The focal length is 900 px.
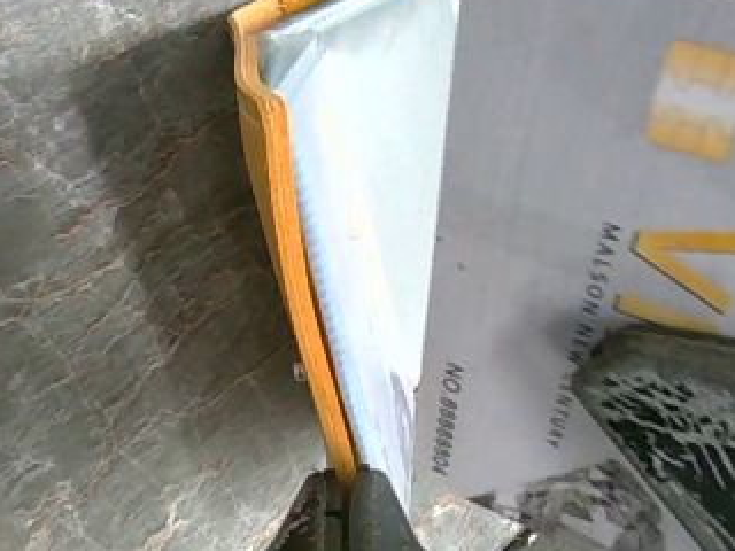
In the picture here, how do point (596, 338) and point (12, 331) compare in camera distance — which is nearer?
point (596, 338)

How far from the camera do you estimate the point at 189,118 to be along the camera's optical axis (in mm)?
188

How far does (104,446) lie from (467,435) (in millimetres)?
78

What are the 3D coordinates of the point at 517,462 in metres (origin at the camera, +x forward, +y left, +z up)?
(0.133, -0.022, -0.028)

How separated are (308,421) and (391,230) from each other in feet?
0.173

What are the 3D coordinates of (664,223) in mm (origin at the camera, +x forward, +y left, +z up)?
(102, -33, 6)

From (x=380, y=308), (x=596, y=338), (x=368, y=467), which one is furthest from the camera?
(x=380, y=308)

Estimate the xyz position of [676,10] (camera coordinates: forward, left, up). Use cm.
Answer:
(9.0, -3.0, 2.5)

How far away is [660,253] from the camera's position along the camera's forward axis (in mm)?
104

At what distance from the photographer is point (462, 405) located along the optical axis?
134mm

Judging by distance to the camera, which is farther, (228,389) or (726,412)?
(228,389)

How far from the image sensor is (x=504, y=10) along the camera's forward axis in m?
0.099

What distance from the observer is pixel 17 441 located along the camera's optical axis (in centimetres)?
16.0

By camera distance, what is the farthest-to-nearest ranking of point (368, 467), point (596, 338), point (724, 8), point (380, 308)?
point (380, 308), point (368, 467), point (596, 338), point (724, 8)

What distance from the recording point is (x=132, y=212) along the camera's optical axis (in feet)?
0.583

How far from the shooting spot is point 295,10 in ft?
0.677

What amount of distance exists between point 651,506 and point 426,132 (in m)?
0.136

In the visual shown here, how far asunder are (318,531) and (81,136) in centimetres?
9.4

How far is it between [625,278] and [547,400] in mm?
23

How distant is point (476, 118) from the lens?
0.350 feet

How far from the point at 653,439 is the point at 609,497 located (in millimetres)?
21

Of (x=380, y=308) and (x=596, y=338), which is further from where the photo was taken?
(x=380, y=308)

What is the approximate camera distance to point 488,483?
0.456 feet
